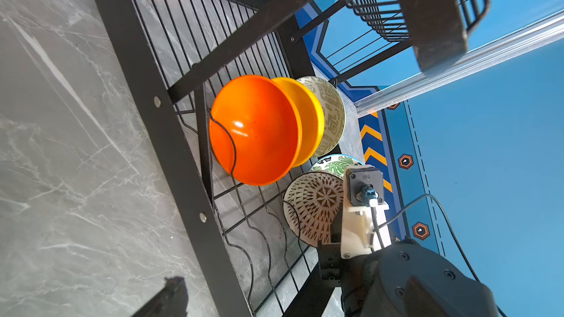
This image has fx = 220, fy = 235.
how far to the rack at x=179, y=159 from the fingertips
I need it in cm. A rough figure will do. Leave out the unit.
14
